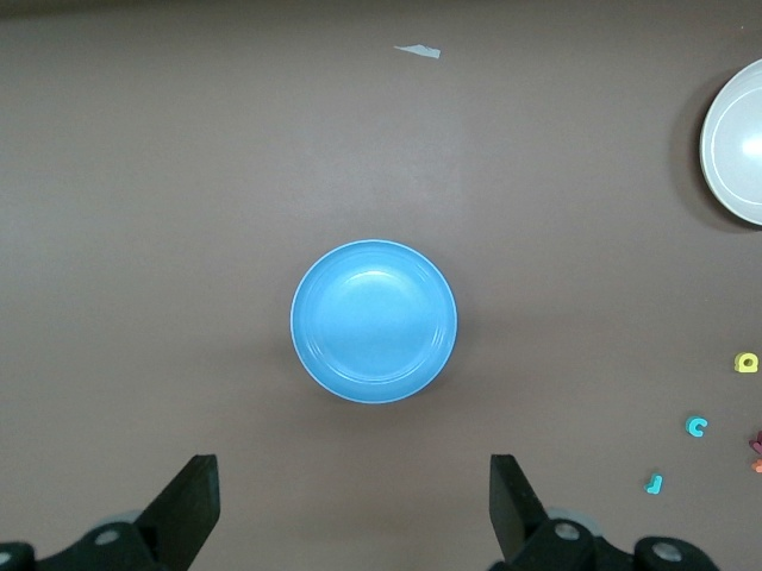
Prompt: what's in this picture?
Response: a plain greyish-brown surface with a couple of plates, some small colorful pieces off to the right, and two black gripper fingers at the bottom.

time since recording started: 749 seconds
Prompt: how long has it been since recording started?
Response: it's been 749 seconds since recording started.

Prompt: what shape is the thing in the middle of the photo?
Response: it's round.

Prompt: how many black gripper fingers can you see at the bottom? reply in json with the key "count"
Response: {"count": 2}

